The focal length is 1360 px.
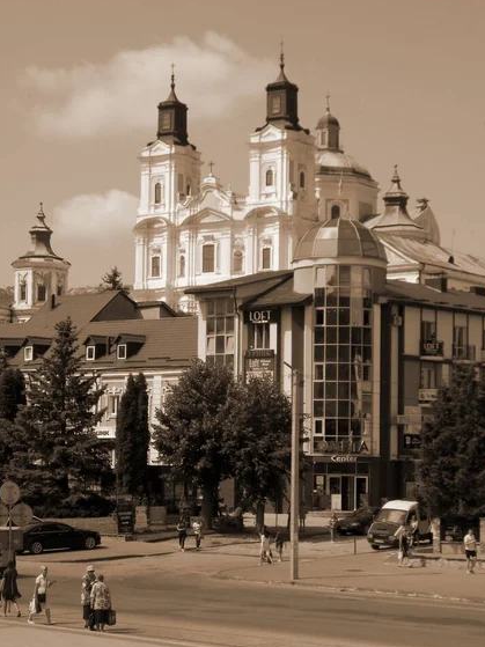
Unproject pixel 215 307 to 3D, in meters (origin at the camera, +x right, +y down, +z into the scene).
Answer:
(-1.51, -0.92, 77.12)

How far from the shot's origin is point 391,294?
73.4 meters

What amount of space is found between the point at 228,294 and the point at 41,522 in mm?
24656

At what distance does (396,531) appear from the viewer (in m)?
54.3

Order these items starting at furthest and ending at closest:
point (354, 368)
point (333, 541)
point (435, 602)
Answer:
1. point (354, 368)
2. point (333, 541)
3. point (435, 602)

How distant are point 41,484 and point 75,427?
332 centimetres

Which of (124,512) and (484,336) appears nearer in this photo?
(124,512)

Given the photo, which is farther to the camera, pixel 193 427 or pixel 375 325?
pixel 375 325

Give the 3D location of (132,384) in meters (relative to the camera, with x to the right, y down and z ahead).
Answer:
(-5.68, 3.17, 70.32)

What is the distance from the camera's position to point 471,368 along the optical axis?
183 feet

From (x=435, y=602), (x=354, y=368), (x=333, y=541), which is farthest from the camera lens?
(x=354, y=368)

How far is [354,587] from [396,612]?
21.6 feet

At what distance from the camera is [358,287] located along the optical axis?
72441 mm

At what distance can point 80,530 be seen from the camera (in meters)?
56.1

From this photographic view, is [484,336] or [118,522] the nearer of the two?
[118,522]

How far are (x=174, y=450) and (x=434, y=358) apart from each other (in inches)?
765

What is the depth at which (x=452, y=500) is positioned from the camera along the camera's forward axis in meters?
53.2

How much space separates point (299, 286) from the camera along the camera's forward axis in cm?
7368

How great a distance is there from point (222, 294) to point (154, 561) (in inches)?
1069

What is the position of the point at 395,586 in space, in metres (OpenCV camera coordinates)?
(4.62, 7.94, 41.21)

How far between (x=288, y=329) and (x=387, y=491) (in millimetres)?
10113

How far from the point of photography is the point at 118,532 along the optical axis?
6107cm

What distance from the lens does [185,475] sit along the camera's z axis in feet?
203
